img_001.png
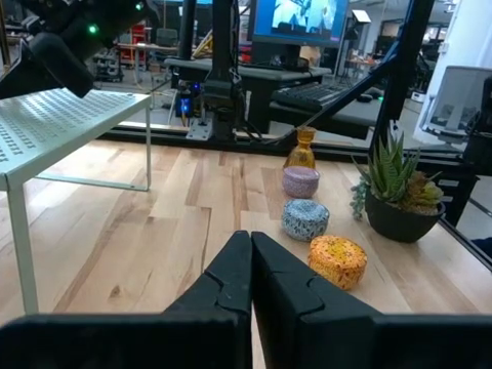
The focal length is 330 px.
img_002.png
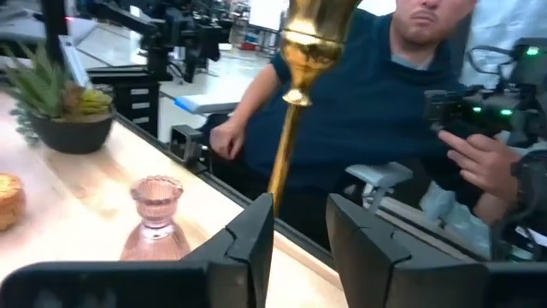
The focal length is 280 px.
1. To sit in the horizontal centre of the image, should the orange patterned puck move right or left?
right
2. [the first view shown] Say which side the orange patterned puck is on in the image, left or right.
right
